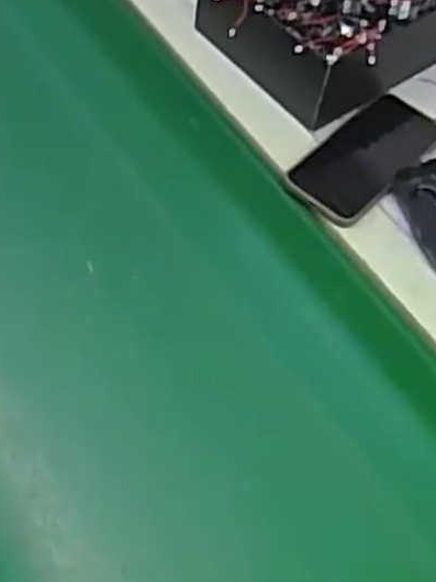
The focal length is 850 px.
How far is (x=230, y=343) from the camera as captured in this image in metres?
0.689

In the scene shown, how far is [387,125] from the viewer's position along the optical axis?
89.8 centimetres

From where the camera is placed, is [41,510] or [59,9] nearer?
[41,510]

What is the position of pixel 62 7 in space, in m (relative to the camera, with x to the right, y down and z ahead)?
(-0.169, -0.308, 0.916)

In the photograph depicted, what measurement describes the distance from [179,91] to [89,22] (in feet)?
0.491

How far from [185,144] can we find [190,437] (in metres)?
0.288

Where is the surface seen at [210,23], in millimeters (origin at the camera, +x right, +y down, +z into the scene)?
(-8, -252, 804)

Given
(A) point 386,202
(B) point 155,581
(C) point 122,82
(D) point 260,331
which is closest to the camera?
(B) point 155,581

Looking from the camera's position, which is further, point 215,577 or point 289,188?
point 289,188

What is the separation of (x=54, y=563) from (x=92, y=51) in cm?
53.3

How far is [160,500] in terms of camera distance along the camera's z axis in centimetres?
61.4

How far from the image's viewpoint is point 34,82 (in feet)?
2.961

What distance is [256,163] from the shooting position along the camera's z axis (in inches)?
30.73

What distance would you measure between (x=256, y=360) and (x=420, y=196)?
21.9 centimetres

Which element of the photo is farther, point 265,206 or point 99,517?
point 265,206

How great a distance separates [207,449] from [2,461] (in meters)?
0.151

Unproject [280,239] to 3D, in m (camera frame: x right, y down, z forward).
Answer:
(0.053, -0.044, 0.738)

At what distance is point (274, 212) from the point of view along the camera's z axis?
754 mm

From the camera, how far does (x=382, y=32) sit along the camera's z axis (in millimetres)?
767

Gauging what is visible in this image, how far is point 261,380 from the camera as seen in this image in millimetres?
674

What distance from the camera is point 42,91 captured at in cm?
88.9

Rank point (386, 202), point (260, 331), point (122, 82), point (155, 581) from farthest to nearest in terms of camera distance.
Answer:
point (122, 82) > point (386, 202) > point (260, 331) > point (155, 581)

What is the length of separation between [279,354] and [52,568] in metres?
0.239
